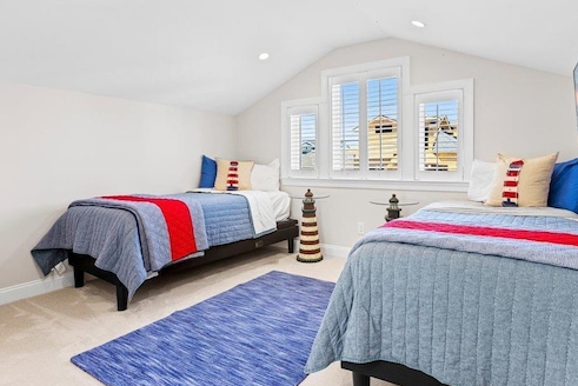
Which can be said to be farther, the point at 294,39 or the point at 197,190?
the point at 197,190

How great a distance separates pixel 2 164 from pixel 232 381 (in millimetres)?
2517

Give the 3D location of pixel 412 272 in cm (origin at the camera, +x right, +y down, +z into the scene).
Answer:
(49, 31, 147)

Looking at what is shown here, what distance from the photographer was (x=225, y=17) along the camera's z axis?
3057mm

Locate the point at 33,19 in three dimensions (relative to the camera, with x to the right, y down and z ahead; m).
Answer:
(-1.66, -1.14, 2.54)

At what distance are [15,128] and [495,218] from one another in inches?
142

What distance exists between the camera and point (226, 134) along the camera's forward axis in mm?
5013

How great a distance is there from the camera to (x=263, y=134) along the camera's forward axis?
16.0 ft

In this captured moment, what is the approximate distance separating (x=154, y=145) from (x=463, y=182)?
10.5ft

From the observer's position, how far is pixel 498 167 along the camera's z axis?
286cm

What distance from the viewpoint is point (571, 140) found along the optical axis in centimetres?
290

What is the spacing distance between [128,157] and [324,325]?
9.98 feet

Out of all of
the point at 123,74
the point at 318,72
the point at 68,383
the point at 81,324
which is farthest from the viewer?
the point at 318,72

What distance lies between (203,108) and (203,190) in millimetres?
1011

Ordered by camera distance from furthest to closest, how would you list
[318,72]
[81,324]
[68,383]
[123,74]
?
[318,72] > [123,74] > [81,324] > [68,383]

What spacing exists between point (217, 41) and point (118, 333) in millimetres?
2450

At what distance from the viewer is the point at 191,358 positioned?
2.16 meters

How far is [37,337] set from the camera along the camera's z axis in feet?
8.24

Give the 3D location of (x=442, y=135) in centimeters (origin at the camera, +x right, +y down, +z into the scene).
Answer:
(151, -56, 358)

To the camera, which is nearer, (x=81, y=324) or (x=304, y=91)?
(x=81, y=324)

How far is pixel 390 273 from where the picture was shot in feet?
4.99

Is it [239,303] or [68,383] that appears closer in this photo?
[68,383]

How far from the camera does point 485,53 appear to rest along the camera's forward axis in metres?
3.08
